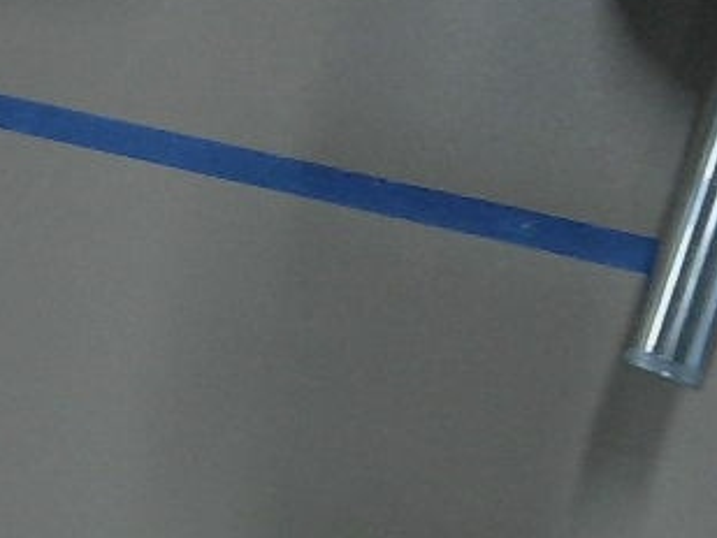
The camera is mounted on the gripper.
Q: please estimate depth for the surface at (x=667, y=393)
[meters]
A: approximately 0.283 m
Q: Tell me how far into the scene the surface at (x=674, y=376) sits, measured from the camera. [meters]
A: approximately 0.264 m
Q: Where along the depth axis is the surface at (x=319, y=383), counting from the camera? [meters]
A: approximately 0.296 m
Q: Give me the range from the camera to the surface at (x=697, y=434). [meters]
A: approximately 0.280 m
